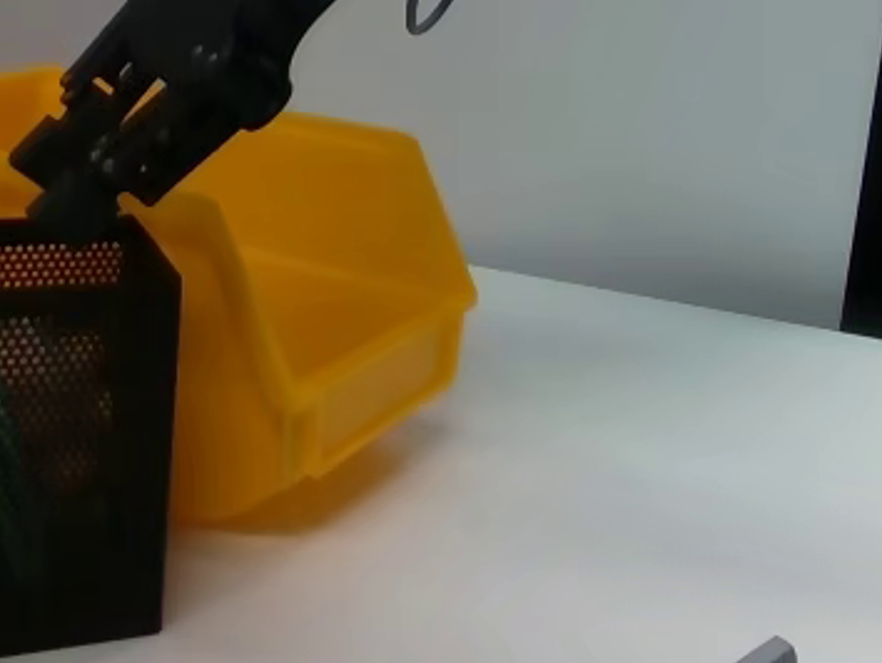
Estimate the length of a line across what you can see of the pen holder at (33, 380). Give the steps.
Actual size ~ 12.5 cm
Edges: (27, 652), (38, 231)
Size in the image = sqrt((38 - 27)**2 + (652 - 231)**2) = 421 px
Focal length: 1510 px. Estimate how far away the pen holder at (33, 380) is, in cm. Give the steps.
Depth = focal length * actual size / size in the image = 1510 * 12.5 / 421 = 44.8 cm
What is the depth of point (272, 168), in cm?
62.0
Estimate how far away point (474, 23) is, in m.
0.865
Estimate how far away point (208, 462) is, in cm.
50.1
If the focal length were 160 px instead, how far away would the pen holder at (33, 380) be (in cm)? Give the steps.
Depth = focal length * actual size / size in the image = 160 * 12.5 / 421 = 4.8 cm
